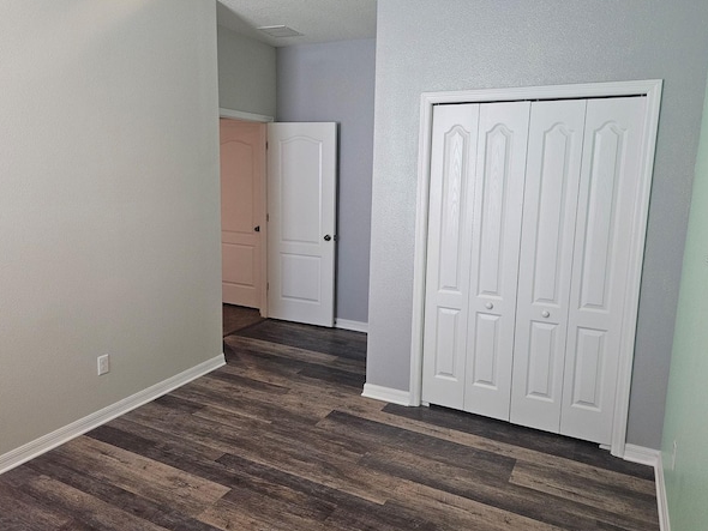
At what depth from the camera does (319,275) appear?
208 inches

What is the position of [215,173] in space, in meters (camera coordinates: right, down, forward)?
(-1.04, -0.69, 3.93)

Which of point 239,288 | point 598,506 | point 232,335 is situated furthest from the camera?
point 239,288

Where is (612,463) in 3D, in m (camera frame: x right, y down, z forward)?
(1.44, 1.10, 2.88)

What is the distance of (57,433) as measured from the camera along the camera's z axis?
2.97m

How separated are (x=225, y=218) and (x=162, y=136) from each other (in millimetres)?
2532

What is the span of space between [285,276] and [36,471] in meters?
3.04

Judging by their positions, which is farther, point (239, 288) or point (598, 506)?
point (239, 288)

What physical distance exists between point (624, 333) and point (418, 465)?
1.36 m

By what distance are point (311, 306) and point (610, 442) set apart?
10.2 feet

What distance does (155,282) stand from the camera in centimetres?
352

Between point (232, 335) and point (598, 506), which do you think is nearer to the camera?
point (598, 506)

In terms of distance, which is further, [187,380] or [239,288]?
[239,288]

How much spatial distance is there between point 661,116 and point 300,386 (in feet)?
9.32

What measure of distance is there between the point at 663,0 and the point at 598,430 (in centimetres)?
237

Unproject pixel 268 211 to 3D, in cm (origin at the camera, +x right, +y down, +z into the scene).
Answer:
(-89, -56, 540)

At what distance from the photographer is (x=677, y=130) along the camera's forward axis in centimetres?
262

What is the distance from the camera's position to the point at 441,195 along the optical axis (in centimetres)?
329

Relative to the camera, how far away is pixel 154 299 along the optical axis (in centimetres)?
353

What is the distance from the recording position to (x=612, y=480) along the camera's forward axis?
2719mm

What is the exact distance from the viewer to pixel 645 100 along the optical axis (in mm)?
2687

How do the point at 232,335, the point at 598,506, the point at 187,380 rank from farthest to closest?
1. the point at 232,335
2. the point at 187,380
3. the point at 598,506

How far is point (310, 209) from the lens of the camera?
5193 mm
